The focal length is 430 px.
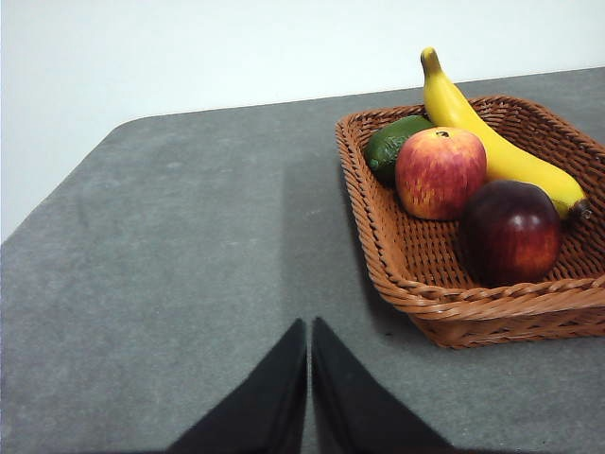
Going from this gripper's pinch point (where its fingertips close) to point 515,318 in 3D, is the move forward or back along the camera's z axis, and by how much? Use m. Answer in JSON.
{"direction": "forward", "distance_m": 0.103}

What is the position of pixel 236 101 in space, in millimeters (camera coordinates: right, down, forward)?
(-118, -205, 698)

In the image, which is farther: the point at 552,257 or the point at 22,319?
the point at 22,319

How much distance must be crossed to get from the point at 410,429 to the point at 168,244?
0.342 m

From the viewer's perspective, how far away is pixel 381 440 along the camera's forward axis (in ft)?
0.224

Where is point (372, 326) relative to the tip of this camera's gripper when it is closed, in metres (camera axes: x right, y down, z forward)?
(0.040, 0.034, 0.155)

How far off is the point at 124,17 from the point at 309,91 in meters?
0.289

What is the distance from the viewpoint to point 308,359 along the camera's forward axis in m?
0.253

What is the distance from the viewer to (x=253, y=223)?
0.399 meters

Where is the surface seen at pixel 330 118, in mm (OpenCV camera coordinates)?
(30, -159, 626)

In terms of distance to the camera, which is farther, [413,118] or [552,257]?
[413,118]

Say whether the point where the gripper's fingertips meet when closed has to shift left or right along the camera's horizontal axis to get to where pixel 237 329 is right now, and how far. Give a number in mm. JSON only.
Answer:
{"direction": "left", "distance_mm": 49}

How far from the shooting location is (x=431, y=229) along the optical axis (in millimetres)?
344

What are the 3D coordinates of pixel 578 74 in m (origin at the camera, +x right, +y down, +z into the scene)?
(0.426, -0.244, 0.683)

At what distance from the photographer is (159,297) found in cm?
32.2

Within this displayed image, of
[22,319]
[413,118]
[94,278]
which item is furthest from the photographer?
[413,118]

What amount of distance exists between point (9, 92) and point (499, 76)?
0.775 m

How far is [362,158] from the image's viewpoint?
1.253 ft

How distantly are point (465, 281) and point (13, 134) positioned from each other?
0.742 m

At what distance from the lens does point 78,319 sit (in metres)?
0.310

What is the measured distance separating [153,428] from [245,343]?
0.070 m

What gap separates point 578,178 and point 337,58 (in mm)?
439

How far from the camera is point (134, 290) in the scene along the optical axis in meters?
0.331

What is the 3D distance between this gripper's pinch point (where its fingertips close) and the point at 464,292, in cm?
11.2

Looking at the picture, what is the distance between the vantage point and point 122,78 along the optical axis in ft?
2.194

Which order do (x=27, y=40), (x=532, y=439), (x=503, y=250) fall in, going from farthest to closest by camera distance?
(x=27, y=40) → (x=503, y=250) → (x=532, y=439)

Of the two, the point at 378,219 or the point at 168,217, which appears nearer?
the point at 378,219
